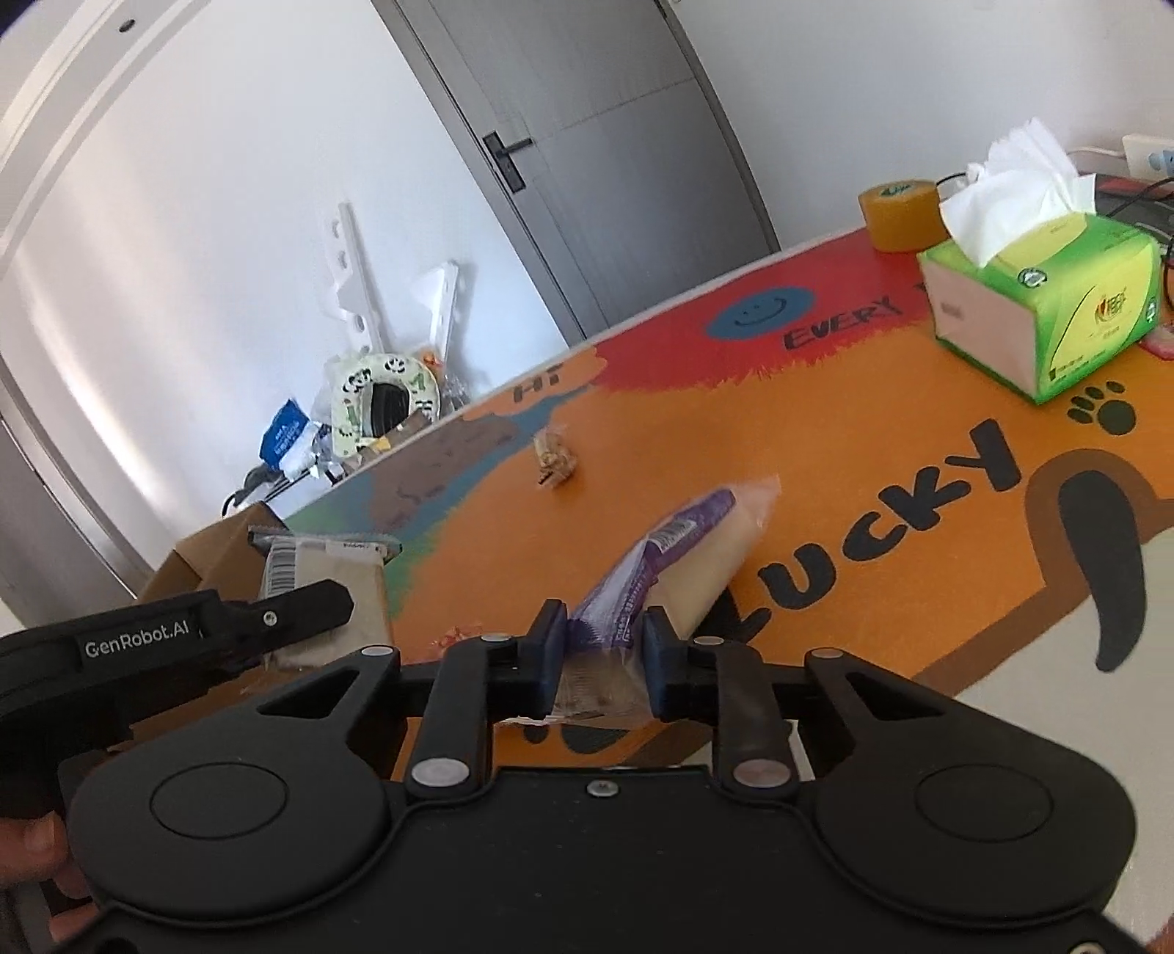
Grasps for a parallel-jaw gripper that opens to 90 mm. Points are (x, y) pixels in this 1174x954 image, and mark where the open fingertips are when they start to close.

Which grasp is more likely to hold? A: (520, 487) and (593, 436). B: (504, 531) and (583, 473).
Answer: A

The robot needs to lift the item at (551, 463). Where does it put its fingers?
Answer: [[531, 481], [583, 446]]

